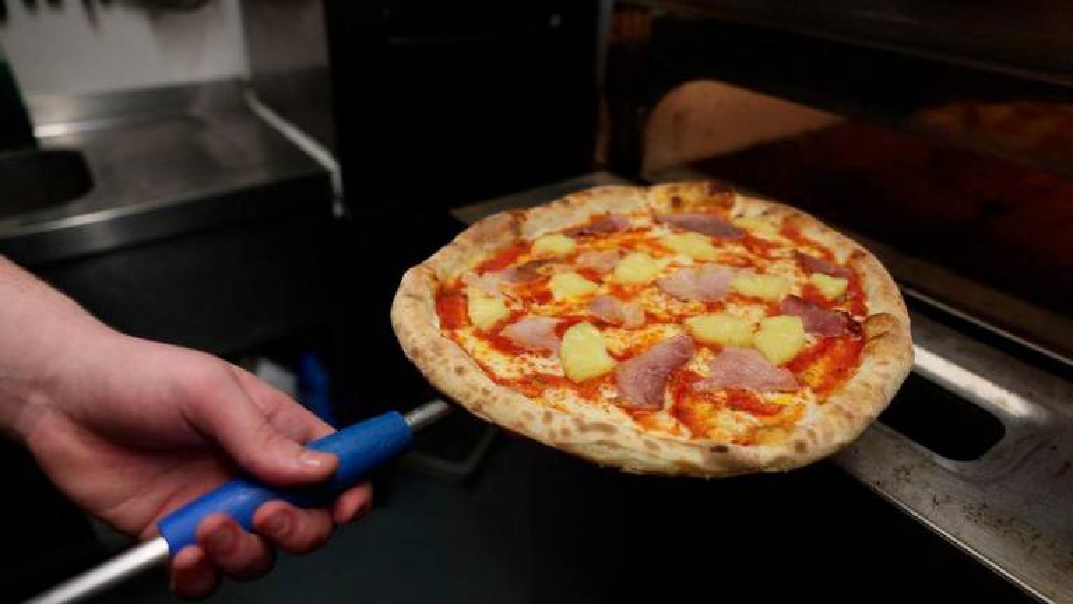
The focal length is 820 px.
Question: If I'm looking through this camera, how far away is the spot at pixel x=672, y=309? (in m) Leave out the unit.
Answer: 0.535

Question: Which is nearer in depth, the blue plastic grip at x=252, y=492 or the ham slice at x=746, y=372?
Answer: blue plastic grip

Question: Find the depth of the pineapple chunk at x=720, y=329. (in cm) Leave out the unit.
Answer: 49.8

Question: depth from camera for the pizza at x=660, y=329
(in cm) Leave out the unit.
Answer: 51.7

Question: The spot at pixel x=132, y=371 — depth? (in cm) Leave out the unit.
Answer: 42.9

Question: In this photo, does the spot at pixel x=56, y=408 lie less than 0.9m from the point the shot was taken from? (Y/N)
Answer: Y

